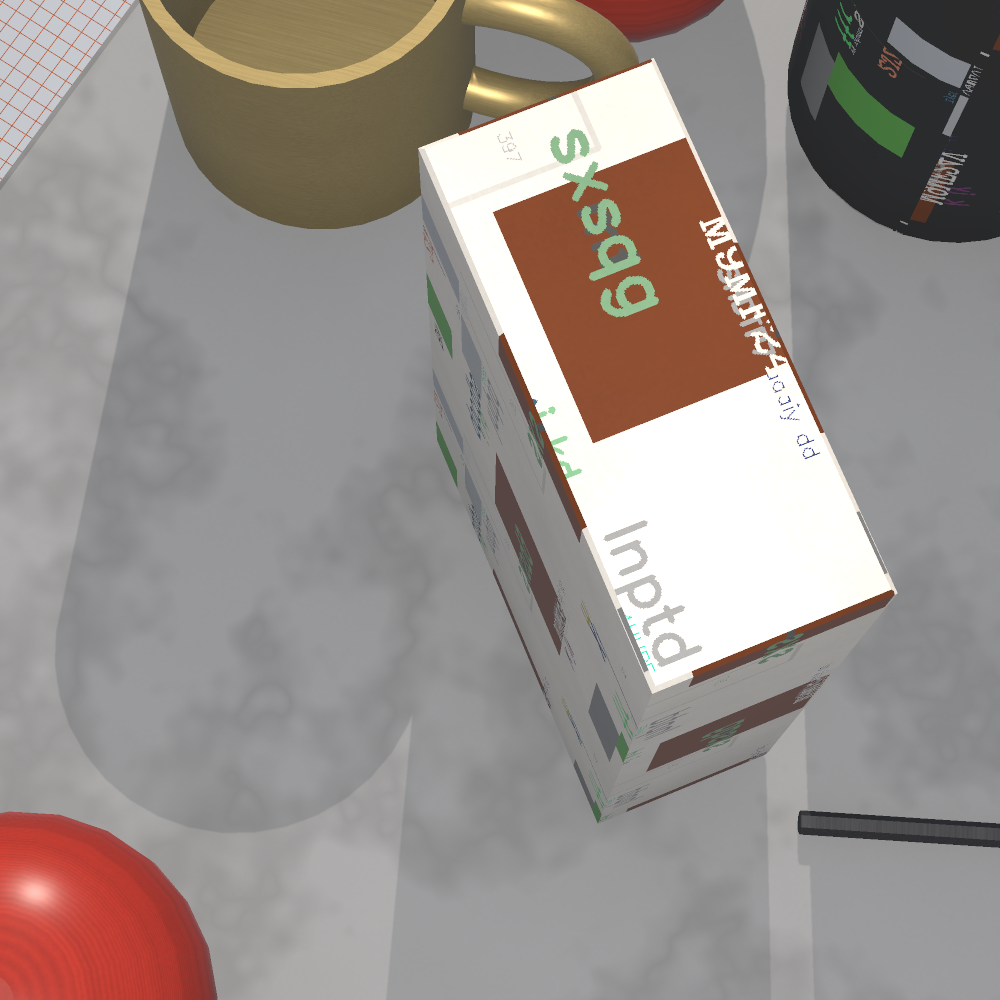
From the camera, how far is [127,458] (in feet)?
1.829

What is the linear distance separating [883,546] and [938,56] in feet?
0.396

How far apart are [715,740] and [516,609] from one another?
7.3cm

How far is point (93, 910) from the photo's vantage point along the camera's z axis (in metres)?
0.472

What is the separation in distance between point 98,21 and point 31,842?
3.131 ft

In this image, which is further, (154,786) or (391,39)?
(391,39)

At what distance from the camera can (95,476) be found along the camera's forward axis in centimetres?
55.6

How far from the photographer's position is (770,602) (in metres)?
0.370

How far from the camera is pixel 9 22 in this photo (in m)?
1.369

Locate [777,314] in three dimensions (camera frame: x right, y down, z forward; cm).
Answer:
(6.2, -4.1, 56.6)

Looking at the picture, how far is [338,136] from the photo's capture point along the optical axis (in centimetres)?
51.7

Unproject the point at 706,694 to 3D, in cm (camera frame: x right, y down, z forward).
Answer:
(3.2, 3.0, 39.6)

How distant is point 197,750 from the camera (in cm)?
54.3

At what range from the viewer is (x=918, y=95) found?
49.7 centimetres

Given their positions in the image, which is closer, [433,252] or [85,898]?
[433,252]

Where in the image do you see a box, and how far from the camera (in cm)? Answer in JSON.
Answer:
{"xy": [635, 441], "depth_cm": 37.6}

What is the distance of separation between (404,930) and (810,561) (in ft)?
0.633

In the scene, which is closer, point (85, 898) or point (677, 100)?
point (85, 898)
